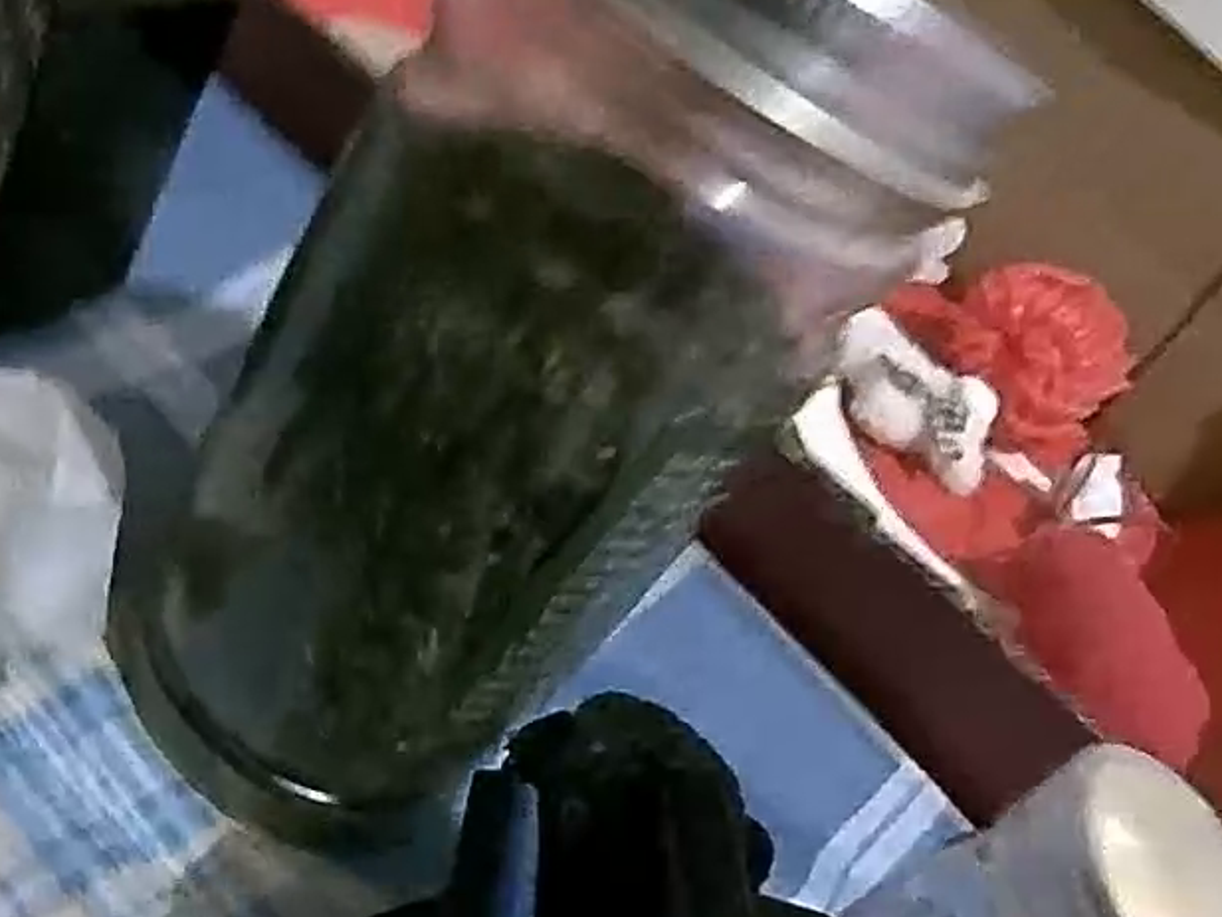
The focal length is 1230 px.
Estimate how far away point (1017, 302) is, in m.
0.376
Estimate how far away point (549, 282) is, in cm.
10.7
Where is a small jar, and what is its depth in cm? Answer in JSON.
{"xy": [678, 123], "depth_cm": 9.5}
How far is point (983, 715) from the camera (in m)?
0.217
